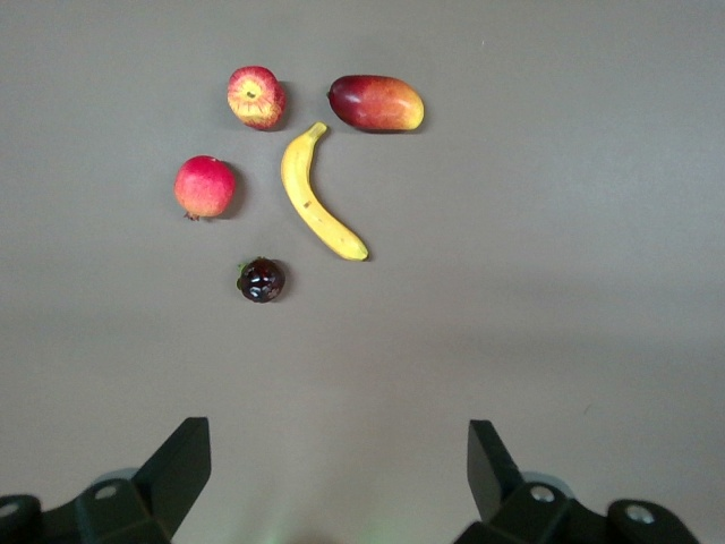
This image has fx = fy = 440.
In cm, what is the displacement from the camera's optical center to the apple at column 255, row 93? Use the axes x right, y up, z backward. (-13.5, 22.4, -53.5)
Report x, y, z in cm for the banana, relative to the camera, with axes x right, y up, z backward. (-4.3, 5.8, -58.0)
